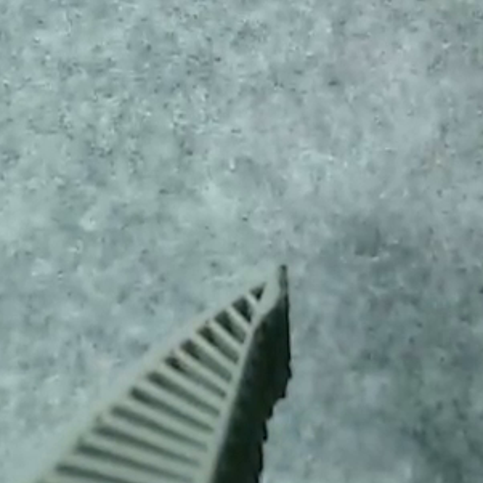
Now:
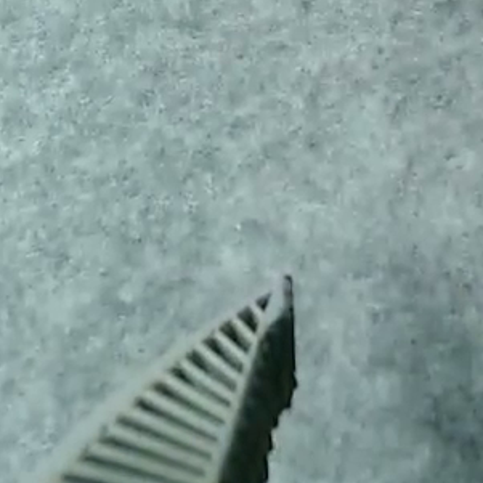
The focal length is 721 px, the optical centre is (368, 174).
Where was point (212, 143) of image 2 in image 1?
[209, 52]
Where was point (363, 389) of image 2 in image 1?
[352, 382]
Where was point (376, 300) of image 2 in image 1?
[377, 285]
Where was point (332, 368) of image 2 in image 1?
[318, 352]
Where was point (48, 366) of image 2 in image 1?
out of view
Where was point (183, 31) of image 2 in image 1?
out of view
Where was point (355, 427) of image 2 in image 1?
[333, 421]
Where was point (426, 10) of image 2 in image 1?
out of view
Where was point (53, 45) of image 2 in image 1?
out of view
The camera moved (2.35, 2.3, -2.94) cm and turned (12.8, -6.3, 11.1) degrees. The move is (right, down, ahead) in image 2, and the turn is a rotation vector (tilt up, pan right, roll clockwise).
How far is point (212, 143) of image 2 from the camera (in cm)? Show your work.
Same point in image 1: (209, 52)
Lens distortion: small
With the camera's turn undone = (209, 52) rotated by (-12.8, 6.3, -11.1) degrees = (287, 239)
Shift in y = 239 - 143 = 96 px
Pixels from centre = 239 - 174 = 65 px
Depth = (focal length · move down - pixels from centre · move ahead) / shift = (721 · 2.3 - 65 · (-2.94)) / 96 = (1658.3 - (-191.1)) / 96 = 1849.4 / 96 = 19.3 cm
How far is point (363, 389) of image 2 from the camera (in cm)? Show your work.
Same point in image 1: (352, 382)
Lens distortion: small
With the camera's turn undone = (352, 382) rotated by (-12.8, 6.3, -11.1) degrees = (495, 564)
Shift in y = 564 - 389 = 175 px
Pixels from centre = 564 - 174 = 390 px
Depth = (focal length · move down - pixels from centre · move ahead) / shift = (721 · 2.3 - 390 · (-2.94)) / 175 = (1658.3 - (-1146.6)) / 175 = 2804.9 / 175 = 16.0 cm
